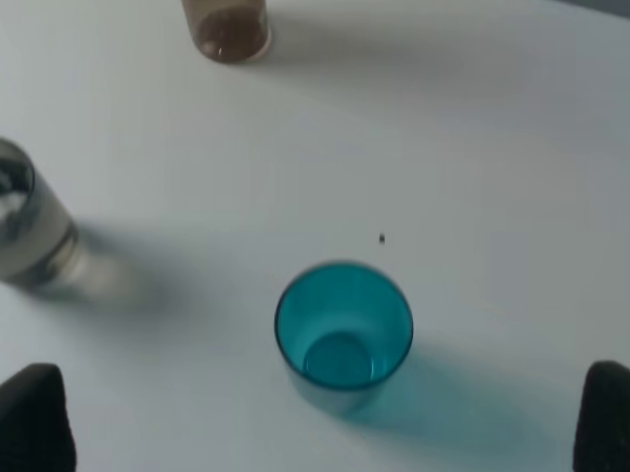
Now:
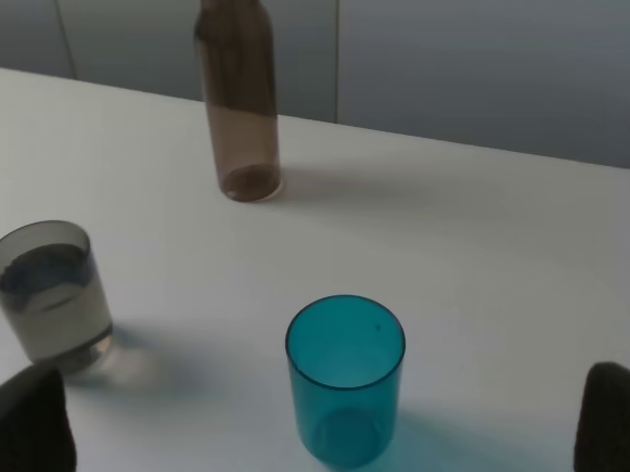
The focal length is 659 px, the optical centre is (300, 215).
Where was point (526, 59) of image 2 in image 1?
out of view
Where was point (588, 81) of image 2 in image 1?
out of view
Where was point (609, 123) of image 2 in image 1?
out of view
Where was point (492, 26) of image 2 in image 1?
out of view
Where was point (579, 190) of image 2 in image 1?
[627, 69]
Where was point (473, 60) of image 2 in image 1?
out of view
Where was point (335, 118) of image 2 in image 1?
out of view
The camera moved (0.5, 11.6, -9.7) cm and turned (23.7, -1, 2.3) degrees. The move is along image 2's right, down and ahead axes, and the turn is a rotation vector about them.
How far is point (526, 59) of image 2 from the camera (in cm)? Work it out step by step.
Same point in image 1: out of view, so can't triangulate
Depth by eye: about 72.0 cm
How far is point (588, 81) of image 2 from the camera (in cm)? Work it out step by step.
Same point in image 1: out of view, so can't triangulate
Depth by eye: about 71.2 cm
